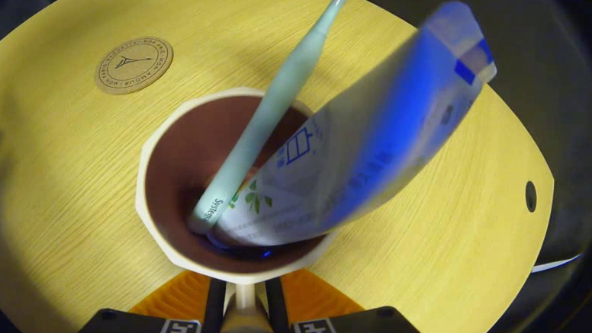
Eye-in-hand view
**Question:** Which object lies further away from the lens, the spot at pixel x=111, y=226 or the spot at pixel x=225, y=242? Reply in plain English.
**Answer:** I'd go with the spot at pixel x=111, y=226.

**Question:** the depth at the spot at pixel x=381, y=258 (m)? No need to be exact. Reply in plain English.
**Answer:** The depth is 0.18 metres.

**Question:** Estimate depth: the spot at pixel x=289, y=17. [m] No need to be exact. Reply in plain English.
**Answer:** Close to 0.27 metres.

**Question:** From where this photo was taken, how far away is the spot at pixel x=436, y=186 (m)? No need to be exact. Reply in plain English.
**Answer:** 0.22 metres or so.

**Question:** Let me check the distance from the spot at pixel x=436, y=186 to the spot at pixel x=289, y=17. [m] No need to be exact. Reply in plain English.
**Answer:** Straight line: 0.29 metres.

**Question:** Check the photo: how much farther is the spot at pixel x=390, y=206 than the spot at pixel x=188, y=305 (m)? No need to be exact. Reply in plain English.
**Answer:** I'd say 0.12 metres.

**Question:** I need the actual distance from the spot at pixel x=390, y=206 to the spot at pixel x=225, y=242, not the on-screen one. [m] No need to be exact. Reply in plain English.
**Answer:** 0.15 metres

